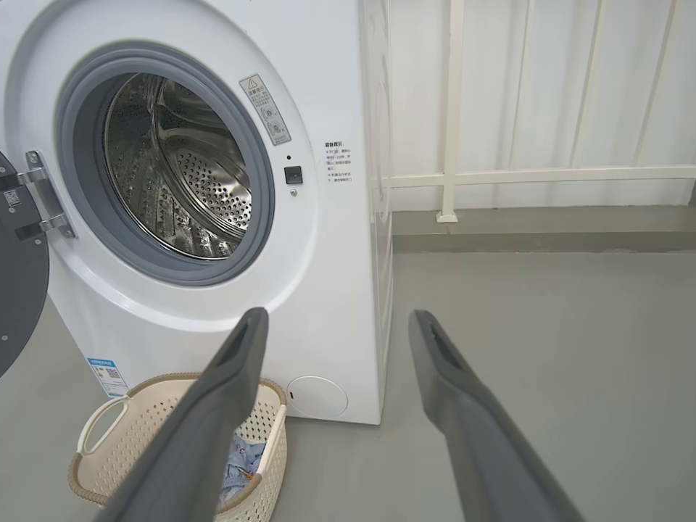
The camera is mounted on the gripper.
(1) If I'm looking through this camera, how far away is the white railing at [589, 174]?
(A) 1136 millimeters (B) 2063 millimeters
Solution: (A)
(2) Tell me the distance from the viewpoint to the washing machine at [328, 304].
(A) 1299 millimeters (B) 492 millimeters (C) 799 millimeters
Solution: (B)
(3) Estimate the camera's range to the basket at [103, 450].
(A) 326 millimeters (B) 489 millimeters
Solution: (B)
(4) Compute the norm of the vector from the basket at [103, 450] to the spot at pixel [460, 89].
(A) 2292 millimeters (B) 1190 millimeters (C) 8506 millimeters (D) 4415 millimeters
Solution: (B)
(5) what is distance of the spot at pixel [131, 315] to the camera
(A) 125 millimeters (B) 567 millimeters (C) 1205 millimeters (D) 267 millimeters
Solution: (B)
